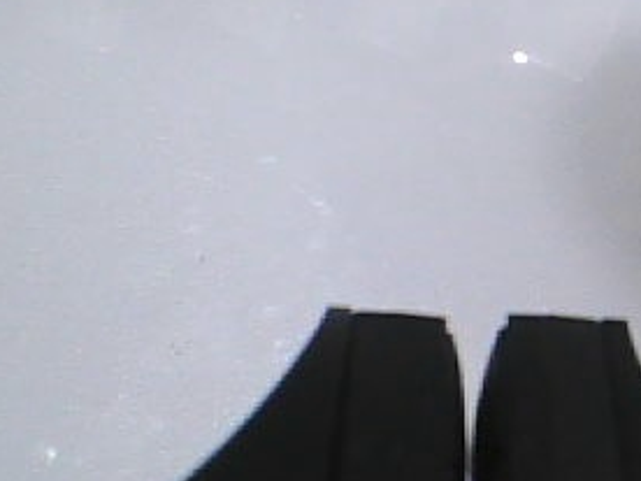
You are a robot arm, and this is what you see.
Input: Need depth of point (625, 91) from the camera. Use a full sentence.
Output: Along the camera's viewing axis, point (625, 91) is 21.0 inches out.
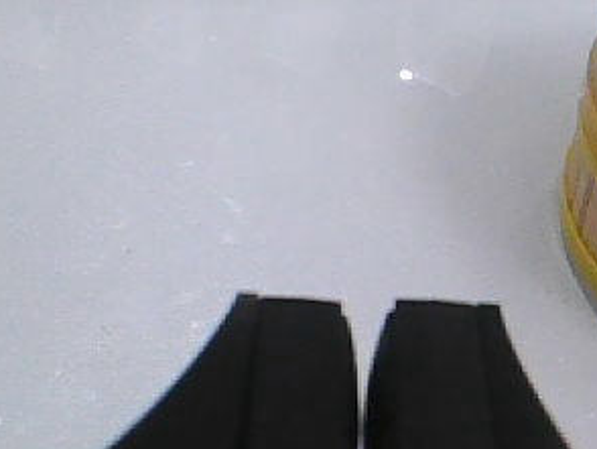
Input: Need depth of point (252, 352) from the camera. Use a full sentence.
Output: Along the camera's viewing axis, point (252, 352) is 4.0 inches out.
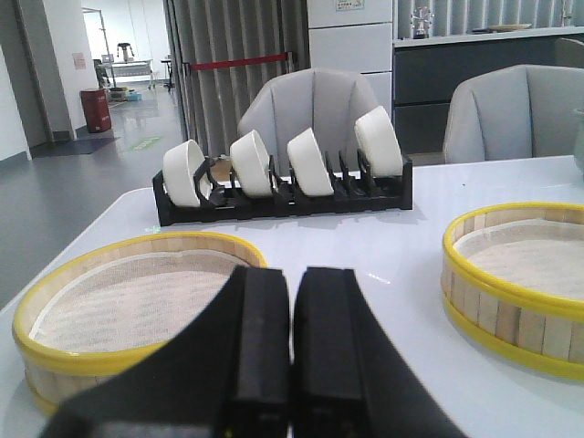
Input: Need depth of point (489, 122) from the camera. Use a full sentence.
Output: Along the camera's viewing axis, point (489, 122) is 41.6 inches out.
